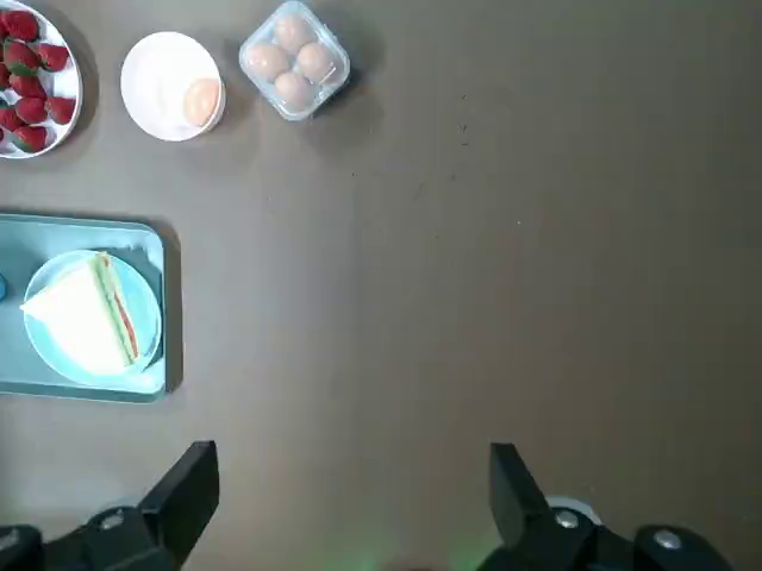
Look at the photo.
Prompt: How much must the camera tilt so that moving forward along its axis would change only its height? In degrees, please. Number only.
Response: 11

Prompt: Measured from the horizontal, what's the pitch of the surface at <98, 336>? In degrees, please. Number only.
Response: 30

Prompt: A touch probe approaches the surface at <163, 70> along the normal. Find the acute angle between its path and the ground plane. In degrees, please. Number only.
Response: 72

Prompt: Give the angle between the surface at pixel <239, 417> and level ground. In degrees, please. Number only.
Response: 0

